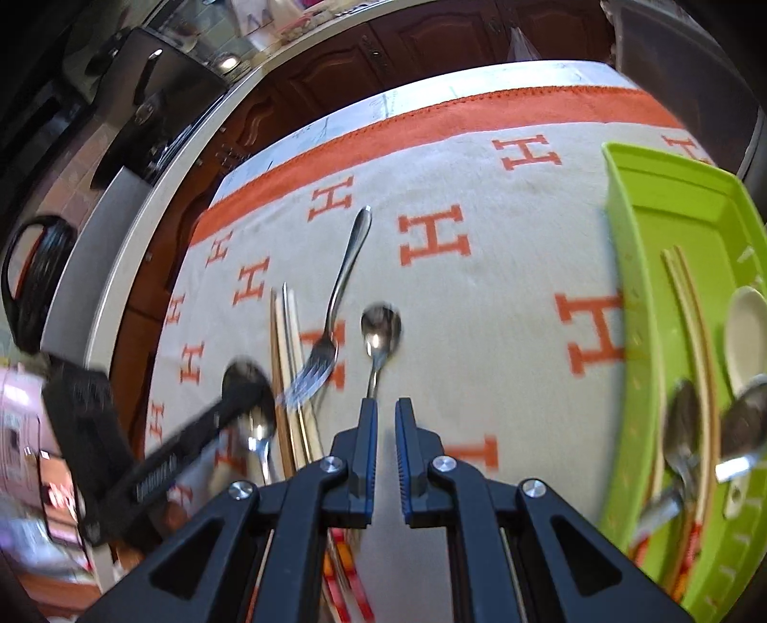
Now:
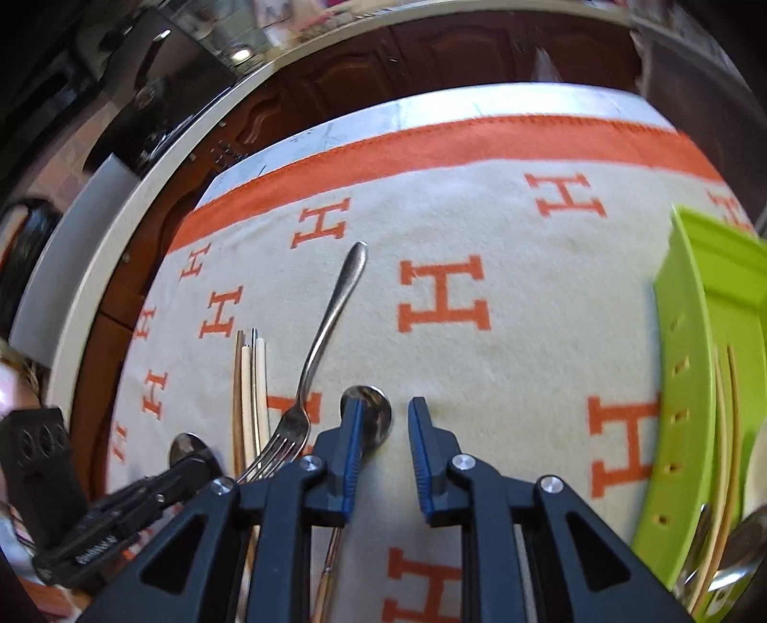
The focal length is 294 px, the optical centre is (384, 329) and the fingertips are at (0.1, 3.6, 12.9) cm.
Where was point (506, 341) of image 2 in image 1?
[484, 261]
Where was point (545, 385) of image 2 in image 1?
[518, 288]
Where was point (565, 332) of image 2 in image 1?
[530, 250]
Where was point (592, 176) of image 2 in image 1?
[550, 134]
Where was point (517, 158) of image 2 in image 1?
[486, 128]
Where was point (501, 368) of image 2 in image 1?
[482, 279]
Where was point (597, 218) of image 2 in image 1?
[552, 166]
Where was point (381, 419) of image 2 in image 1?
[393, 325]
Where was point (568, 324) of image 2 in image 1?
[532, 244]
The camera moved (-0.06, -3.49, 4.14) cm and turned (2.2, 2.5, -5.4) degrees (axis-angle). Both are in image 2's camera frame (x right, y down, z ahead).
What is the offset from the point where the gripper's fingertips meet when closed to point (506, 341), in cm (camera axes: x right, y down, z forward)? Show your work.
Match in image 1: (484, 261)
Lens distortion: too large to triangulate
Estimated depth ≈ 12.7 cm
Right of the camera ≈ 5.6 cm
Down from the camera ≈ 0.6 cm
From the fingertips = (right, down, depth) - fingertips = (5.6, 0.6, 12.7) - (0.1, 3.6, 12.9) = (5.5, -3.0, -0.2) cm
Between the fingers? no
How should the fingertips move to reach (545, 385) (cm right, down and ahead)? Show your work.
Match in image 1: (518, 288)
Lens distortion: too large to triangulate
Estimated depth ≈ 11.2 cm
Right of the camera ≈ 7.0 cm
Down from the camera ≈ 2.4 cm
From the fingertips = (right, down, depth) - fingertips = (7.0, 2.4, 11.2) - (0.1, 3.6, 12.9) = (6.9, -1.2, -1.7) cm
Between the fingers? no
